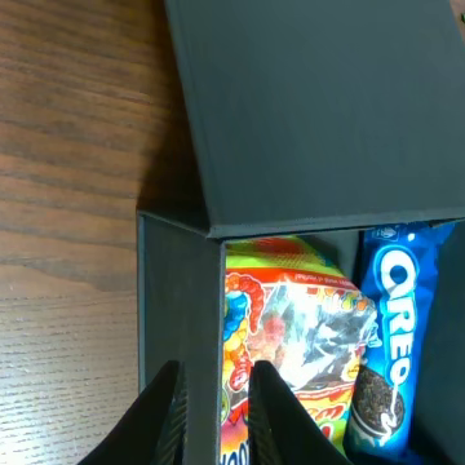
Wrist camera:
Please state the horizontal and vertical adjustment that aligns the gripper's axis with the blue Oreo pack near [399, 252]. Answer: 11.6 centimeters right, 5.4 centimeters down
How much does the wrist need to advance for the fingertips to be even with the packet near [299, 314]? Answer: 11.4 centimeters
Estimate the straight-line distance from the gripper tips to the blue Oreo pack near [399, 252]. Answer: 20.4 centimeters
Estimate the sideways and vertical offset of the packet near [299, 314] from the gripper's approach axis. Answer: 4.6 centimeters right, 6.7 centimeters down
